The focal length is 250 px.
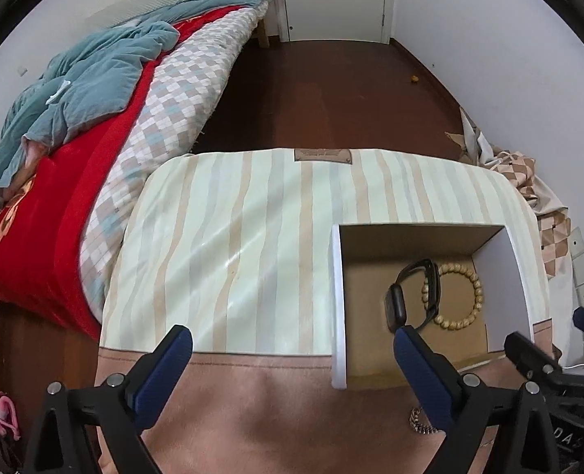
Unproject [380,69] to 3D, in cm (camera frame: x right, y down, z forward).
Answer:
(57.4, -111.1, 130.3)

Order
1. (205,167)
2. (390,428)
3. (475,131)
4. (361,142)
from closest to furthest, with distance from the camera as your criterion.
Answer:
(390,428) → (205,167) → (475,131) → (361,142)

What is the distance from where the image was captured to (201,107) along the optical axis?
44.4cm

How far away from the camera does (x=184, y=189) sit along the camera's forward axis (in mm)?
305

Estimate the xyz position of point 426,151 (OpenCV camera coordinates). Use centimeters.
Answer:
(58.0, -38.0, 93.1)

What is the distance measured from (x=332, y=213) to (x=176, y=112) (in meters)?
0.369

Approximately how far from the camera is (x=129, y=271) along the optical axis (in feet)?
0.836

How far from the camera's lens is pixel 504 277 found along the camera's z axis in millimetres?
175

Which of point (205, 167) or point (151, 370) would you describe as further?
point (205, 167)

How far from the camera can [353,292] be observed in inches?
9.09

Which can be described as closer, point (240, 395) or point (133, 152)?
point (240, 395)

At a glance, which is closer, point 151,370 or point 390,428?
point 151,370

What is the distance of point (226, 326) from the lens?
216mm

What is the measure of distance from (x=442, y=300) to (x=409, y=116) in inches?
45.14

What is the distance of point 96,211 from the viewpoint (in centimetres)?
26.6

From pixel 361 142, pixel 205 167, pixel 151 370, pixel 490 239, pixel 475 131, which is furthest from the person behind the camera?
pixel 361 142

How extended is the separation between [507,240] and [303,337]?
219mm

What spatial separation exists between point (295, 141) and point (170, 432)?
1.007 meters

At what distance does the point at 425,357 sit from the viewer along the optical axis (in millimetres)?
77

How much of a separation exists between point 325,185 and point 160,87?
17.92 inches

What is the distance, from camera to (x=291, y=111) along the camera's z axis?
1086mm

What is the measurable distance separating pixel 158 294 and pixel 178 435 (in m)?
0.153

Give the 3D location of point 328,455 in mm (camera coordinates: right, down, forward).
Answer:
(33, 194, 159)
